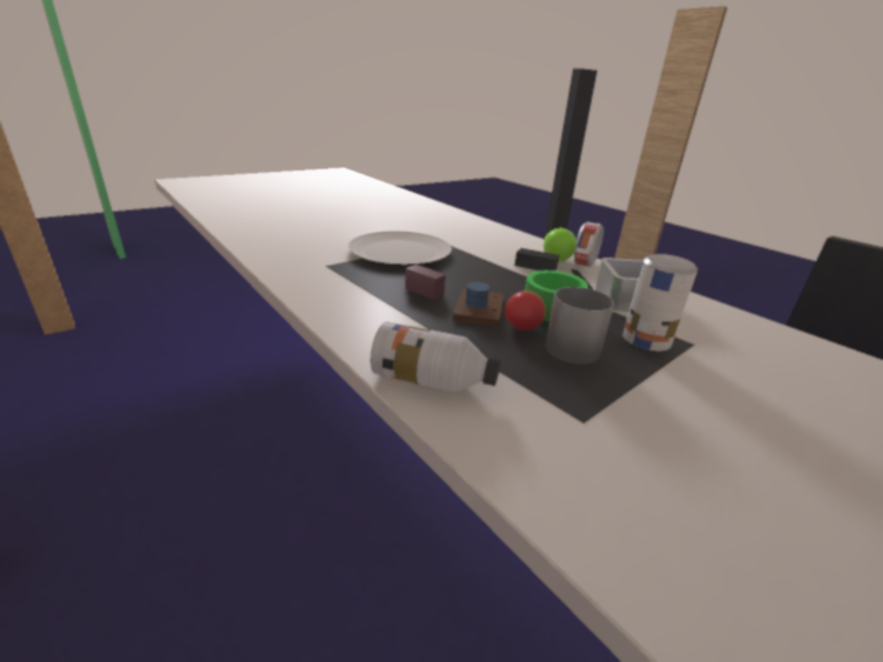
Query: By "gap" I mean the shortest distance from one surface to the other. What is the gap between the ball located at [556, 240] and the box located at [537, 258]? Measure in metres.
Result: 0.016
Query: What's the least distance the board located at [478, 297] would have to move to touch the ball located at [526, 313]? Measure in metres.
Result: 0.010
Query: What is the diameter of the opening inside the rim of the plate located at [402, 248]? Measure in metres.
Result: 0.202
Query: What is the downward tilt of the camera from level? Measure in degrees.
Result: 29
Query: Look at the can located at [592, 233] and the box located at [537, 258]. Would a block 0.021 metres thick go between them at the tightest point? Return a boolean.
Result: True
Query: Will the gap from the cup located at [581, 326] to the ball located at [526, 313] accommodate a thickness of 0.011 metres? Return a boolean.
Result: True
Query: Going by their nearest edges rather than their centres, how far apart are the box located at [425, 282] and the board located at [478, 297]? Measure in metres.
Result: 0.028
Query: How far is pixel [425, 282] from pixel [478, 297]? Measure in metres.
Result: 0.101
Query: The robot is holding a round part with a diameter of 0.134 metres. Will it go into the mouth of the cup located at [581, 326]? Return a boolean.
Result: False
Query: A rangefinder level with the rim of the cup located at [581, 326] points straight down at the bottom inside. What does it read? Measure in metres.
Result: 0.075
